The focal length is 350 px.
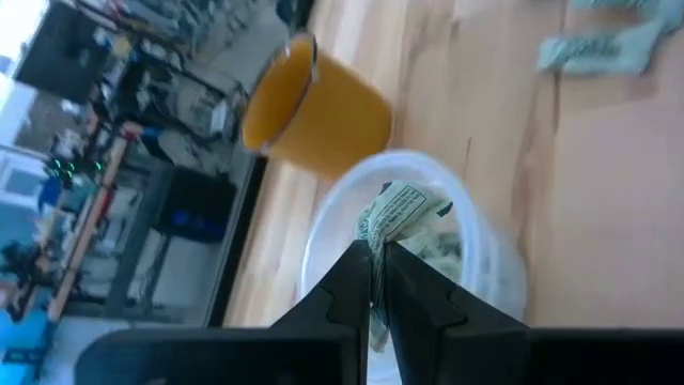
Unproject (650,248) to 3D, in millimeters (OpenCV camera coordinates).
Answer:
(135, 23, 151)

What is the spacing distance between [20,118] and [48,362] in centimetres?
232.7

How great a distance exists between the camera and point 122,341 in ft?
0.114

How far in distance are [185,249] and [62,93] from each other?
1.527m

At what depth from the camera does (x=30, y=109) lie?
9.825ft

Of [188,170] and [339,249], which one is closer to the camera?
[339,249]

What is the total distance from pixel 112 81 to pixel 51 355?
2.778m

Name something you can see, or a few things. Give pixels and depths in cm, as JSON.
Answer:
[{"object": "translucent cup", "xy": [321, 229], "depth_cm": 19.5}]

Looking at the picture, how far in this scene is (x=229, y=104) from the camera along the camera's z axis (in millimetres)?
3135

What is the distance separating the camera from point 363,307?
6.6 centimetres

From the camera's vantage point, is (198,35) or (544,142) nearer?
(544,142)

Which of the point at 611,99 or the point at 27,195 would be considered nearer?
the point at 611,99

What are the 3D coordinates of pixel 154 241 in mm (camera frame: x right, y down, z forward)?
(-1589, 379, 2868)

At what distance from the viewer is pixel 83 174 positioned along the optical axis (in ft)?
8.830

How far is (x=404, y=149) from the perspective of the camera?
0.287 metres

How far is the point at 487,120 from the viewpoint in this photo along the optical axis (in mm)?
235

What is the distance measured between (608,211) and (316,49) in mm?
206

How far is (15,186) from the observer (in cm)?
294.1
